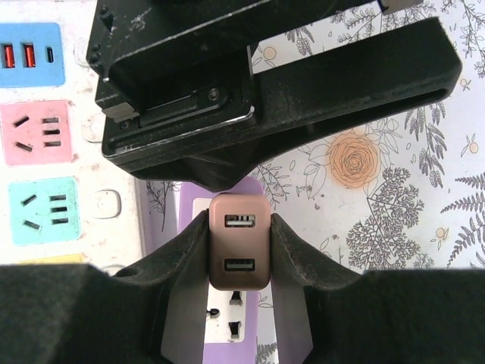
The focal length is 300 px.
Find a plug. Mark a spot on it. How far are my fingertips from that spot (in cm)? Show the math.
Where the fingertips would meet: pixel (240, 219), depth ≈ 14.9 cm
Plug: pixel (238, 235), depth ≈ 12.2 cm
Ahead = object depth - fingertip depth = 12.2 - 14.9 = -2.7 cm
Right of the fingertips ≈ -0.1 cm
Down from the fingertips ≈ 0.3 cm
Straight-line distance = sqrt(ahead^2 + right^2 + down^2) = sqrt((-2.7)^2 + (-0.1)^2 + 0.3^2) = 2.7 cm
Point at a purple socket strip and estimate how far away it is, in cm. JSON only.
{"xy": [188, 206], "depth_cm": 17.6}
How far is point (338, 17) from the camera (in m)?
0.220
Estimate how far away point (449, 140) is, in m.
0.233
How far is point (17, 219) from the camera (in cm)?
15.6
